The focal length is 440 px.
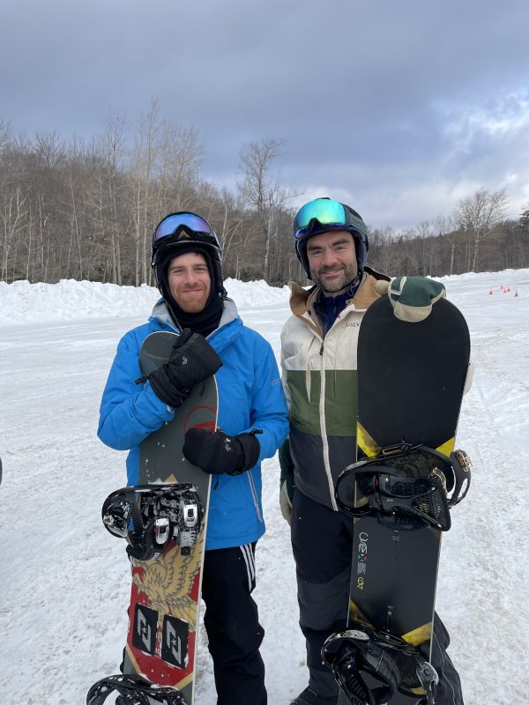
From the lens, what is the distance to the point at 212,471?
1614mm

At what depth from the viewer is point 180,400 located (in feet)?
5.49

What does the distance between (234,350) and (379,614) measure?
1.23 metres

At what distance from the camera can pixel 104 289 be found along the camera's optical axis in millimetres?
17125

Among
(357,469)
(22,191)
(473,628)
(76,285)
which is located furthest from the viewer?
(22,191)

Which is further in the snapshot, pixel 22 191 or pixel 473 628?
pixel 22 191

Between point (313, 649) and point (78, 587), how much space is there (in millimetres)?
1487

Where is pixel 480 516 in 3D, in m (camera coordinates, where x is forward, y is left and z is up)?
(3.24, -1.58, -1.20)

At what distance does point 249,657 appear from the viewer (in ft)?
5.65

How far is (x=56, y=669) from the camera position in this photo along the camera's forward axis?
2.09 metres

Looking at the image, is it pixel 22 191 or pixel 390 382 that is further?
pixel 22 191

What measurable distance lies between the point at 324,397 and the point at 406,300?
0.53 m

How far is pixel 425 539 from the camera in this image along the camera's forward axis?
177 centimetres

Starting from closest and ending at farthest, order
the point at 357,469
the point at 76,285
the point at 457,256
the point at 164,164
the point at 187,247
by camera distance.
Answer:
the point at 357,469
the point at 187,247
the point at 76,285
the point at 164,164
the point at 457,256

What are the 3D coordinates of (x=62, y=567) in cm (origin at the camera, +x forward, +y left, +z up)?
(280, 128, -136)

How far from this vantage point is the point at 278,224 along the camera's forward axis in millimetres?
38750

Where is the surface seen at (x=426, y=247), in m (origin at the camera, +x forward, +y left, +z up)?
(57.31, -20.94, 13.64)

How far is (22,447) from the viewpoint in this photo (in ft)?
15.1

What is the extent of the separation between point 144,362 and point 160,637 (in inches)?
43.2

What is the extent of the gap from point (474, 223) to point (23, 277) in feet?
139

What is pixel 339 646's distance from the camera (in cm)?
164

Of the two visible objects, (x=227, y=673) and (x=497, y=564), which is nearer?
(x=227, y=673)

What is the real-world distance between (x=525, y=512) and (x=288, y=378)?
7.96ft
